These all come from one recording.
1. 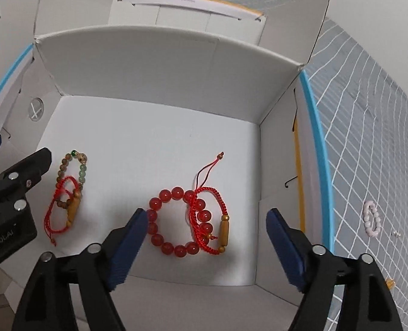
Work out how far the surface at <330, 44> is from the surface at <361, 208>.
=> ~71.3 centimetres
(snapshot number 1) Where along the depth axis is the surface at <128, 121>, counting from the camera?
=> ~23.0 centimetres
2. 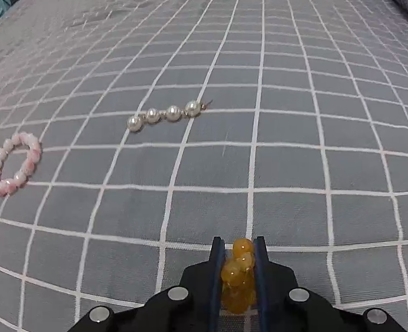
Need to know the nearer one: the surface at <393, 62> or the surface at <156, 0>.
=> the surface at <393, 62>
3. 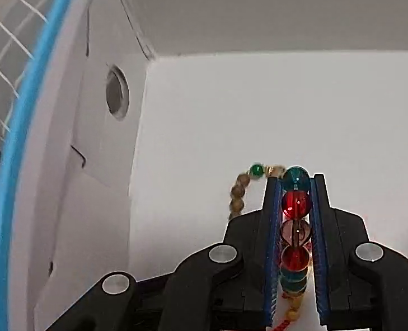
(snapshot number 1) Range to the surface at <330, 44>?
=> ~53.3 centimetres
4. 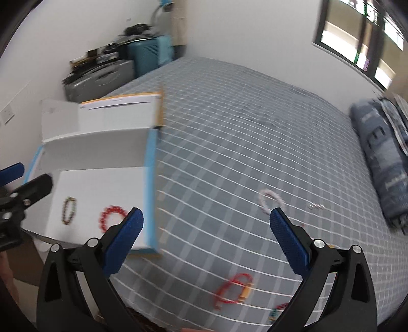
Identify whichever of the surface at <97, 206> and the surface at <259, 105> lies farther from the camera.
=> the surface at <259, 105>
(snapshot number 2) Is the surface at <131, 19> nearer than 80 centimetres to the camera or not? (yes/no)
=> yes
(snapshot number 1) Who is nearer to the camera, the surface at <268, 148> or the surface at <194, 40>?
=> the surface at <194, 40>
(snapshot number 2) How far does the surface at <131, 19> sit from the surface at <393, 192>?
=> ~45.9 centimetres
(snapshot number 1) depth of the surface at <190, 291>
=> ~15.3 centimetres
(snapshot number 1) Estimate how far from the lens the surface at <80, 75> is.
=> ~19.1 centimetres
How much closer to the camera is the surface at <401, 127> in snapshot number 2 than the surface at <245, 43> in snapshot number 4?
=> 68.3 centimetres
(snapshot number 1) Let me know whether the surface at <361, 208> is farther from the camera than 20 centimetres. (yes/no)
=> yes
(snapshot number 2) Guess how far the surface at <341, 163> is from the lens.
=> ~15.8 centimetres
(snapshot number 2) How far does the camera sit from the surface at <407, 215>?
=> ~12.7 centimetres
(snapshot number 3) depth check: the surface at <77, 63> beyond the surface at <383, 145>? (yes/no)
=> no
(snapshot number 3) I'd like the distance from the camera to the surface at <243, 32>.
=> ~23.2 centimetres
